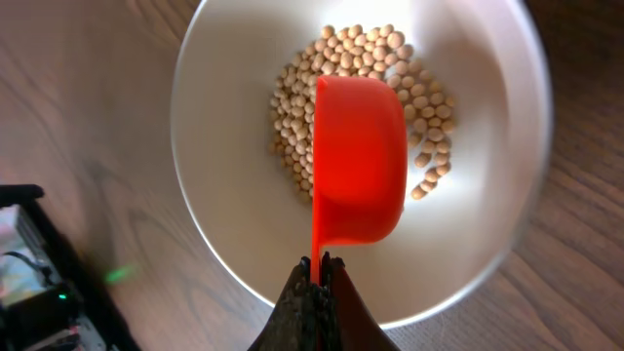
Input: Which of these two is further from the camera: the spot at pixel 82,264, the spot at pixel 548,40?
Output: the spot at pixel 82,264
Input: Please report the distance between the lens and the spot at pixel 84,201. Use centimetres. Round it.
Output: 44 cm
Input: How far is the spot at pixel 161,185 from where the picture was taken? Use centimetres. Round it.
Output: 35 cm
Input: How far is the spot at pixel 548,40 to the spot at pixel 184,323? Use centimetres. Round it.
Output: 42 cm
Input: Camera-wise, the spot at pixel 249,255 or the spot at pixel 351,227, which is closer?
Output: the spot at pixel 351,227
